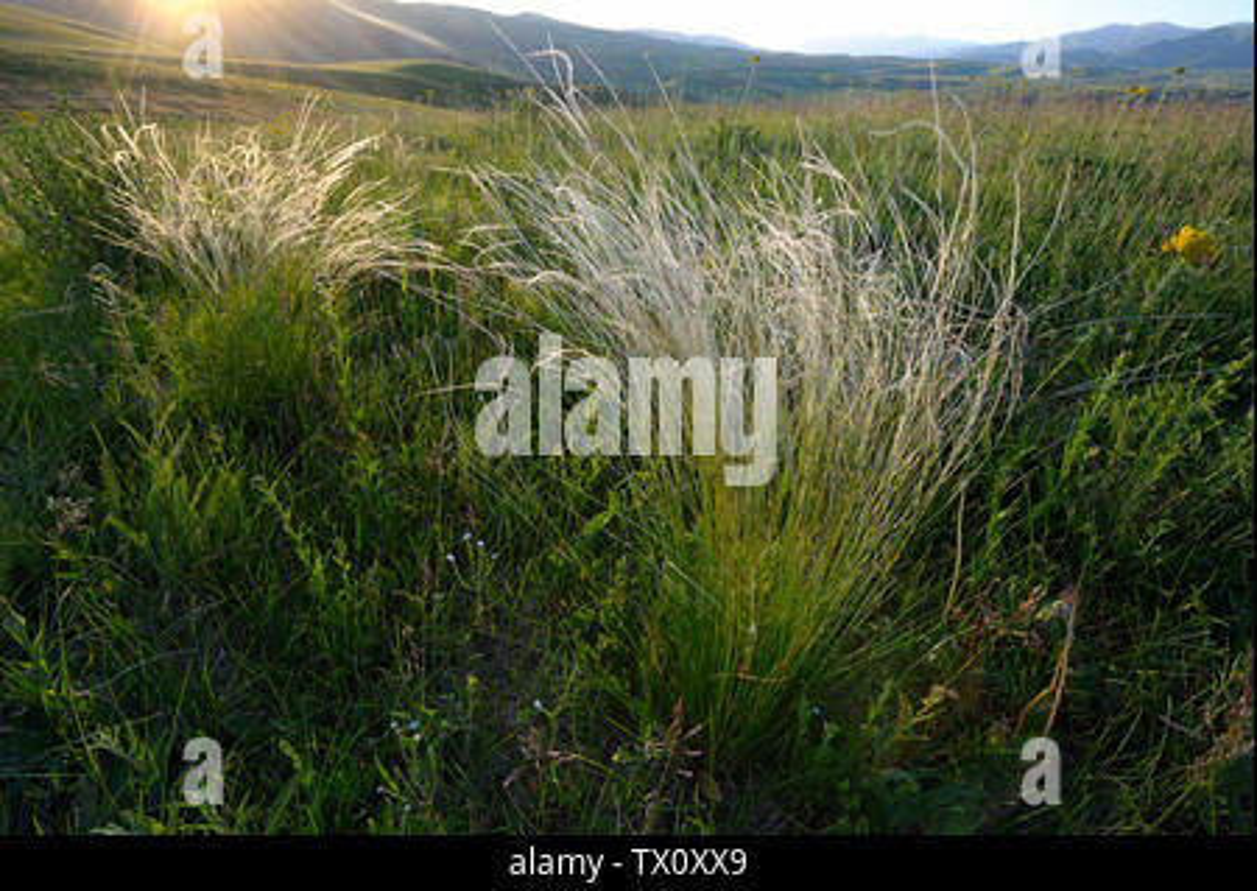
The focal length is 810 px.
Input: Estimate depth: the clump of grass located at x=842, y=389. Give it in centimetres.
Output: around 72.6 centimetres
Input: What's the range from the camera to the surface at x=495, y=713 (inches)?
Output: around 26.0 inches
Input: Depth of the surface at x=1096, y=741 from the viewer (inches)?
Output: around 25.1 inches
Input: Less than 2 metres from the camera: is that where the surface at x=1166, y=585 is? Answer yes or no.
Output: yes
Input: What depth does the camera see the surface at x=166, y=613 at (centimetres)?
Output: around 70.4 centimetres
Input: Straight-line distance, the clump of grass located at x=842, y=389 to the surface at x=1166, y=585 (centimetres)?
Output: around 34.6 centimetres
